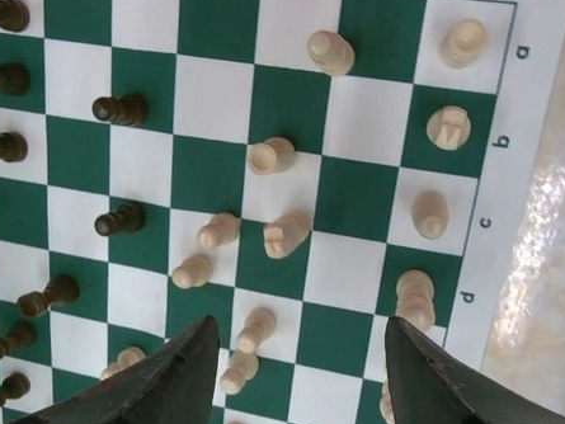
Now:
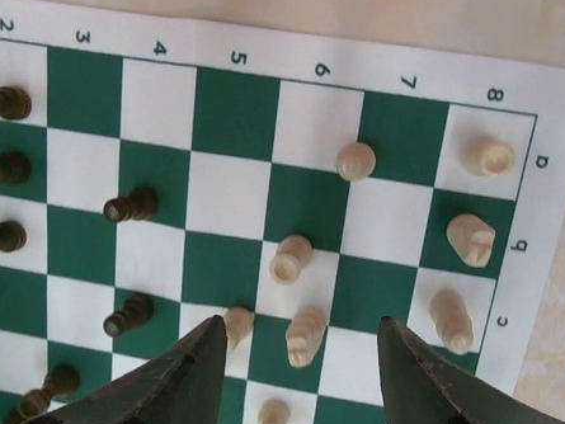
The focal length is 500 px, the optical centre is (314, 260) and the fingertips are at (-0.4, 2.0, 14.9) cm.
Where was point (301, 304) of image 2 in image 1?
[286, 207]
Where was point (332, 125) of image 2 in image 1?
[312, 23]
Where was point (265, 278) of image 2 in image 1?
[250, 180]
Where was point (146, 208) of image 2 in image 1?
[136, 114]
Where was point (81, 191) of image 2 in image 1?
[77, 100]
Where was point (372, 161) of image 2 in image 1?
[351, 58]
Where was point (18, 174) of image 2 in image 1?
[18, 84]
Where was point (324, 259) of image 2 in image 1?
[307, 161]
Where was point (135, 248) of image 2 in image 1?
[127, 156]
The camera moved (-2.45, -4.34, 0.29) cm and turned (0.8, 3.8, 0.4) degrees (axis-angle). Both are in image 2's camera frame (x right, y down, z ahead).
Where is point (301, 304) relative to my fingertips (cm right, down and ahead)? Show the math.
In image 1: (286, 207)
Lens distortion: small
Without the rotation = (286, 207) rotated by (-0.8, -3.8, -0.4) degrees = (252, 214)
Parallax in y = 214 - 304 = -90 px
Pixels from centre = 214 - 260 = -46 px
Depth = (focal length * move down - pixels from centre * move ahead) / parallax = (500 * (-4.34) - (-46) * 0.29) / (-90) = (-2170 - (-13.34)) / (-90) = -2156.66 / (-90) = 24.0 cm
Right of the camera = (x - centre x) * depth / focal length = (301 - 314) * 24.0 / 500 = -0.6 cm
Down from the camera = (y - centre y) * depth / focal length = (304 - 260) * 24.0 / 500 = 2.1 cm
Offset = (right, down, depth) - fingertips = (-0.6, 2.1, 24.0) - (-0.4, 2.0, 14.9) = (-0.2, 0.1, 9.1) cm
If I closed now, would that point be between the fingertips? no
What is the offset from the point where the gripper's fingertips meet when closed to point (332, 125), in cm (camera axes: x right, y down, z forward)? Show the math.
In image 1: (312, 23)
Lens distortion: small
Without the rotation = (312, 23) rotated by (-0.8, -3.8, -0.4) degrees = (277, 31)
Parallax in y = 31 - 125 = -94 px
Pixels from centre = 31 - 260 = -229 px
Depth = (focal length * move down - pixels from centre * move ahead) / parallax = (500 * (-4.34) - (-229) * 0.29) / (-94) = (-2170 - (-66.41)) / (-94) = -2103.59 / (-94) = 22.4 cm
Right of the camera = (x - centre x) * depth / focal length = (332 - 314) * 22.4 / 500 = 0.8 cm
Down from the camera = (y - centre y) * depth / focal length = (125 - 260) * 22.4 / 500 = -6.0 cm
Offset = (right, down, depth) - fingertips = (0.8, -6.0, 22.4) - (-0.4, 2.0, 14.9) = (1.2, -8.0, 7.5) cm
If I closed now, would that point be between the fingertips? no
